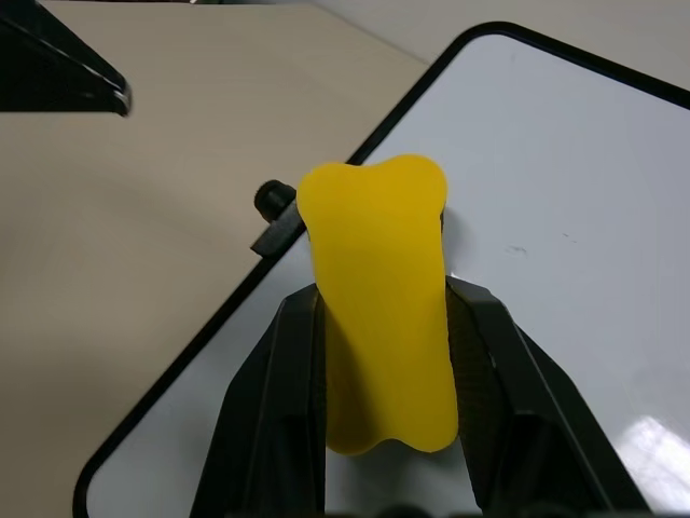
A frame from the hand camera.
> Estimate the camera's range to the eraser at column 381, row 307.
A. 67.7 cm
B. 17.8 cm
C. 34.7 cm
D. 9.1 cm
D
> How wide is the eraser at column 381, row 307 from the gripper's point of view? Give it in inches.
1.0 in
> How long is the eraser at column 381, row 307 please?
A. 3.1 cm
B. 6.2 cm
B
